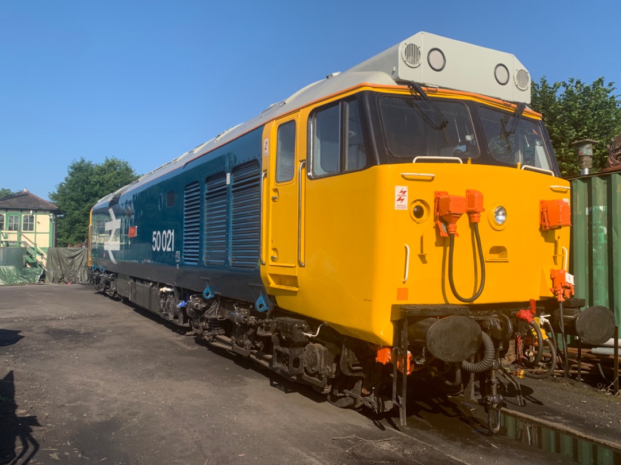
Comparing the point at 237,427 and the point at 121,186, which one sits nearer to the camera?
the point at 237,427

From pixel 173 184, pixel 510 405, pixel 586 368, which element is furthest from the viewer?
pixel 173 184

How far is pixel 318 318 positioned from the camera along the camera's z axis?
4742mm

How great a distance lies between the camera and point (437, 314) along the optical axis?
3.90 metres

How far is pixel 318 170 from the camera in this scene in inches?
190

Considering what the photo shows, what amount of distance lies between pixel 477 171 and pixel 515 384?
2.34 metres

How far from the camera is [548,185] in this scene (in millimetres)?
4727

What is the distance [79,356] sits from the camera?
799 cm

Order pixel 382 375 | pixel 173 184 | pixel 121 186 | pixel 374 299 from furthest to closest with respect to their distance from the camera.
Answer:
pixel 121 186, pixel 173 184, pixel 382 375, pixel 374 299

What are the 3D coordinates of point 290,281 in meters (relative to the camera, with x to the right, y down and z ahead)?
(-0.21, 0.52, 5.13)

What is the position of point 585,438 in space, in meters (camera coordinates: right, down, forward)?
(2.70, 2.03, 4.68)

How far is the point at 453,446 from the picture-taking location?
4.40 metres

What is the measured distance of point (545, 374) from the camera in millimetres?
4379

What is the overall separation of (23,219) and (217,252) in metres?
35.1

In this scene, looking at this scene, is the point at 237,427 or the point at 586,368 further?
the point at 586,368

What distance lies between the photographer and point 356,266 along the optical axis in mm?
4168

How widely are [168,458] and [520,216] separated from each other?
383 centimetres

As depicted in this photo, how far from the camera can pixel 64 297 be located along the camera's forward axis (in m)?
18.3

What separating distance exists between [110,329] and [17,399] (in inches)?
205

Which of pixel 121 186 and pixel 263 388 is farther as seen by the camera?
pixel 121 186

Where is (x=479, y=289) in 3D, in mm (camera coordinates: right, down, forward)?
(1463, 489, 4109)

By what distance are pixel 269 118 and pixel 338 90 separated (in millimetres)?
1298

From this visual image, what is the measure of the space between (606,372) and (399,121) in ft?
16.1
